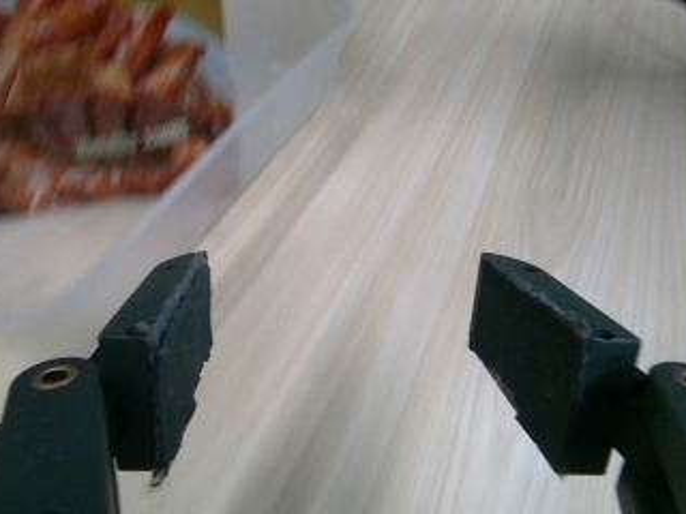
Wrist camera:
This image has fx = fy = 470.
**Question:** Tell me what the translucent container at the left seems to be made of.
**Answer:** It seems to be made of translucent plastic.

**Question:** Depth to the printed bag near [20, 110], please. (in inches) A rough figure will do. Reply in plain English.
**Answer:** 6 inches.

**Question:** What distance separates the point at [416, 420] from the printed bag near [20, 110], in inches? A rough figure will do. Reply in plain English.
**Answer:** Close to 7 inches.

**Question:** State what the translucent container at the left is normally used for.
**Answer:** It is normally used for holding or storing items.

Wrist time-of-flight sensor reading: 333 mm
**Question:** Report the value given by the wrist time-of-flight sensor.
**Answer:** 333 mm

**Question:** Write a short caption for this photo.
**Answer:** A black two-fingered gripper hovers open over a wood-grain surface beside a translucent bin holding a food package.

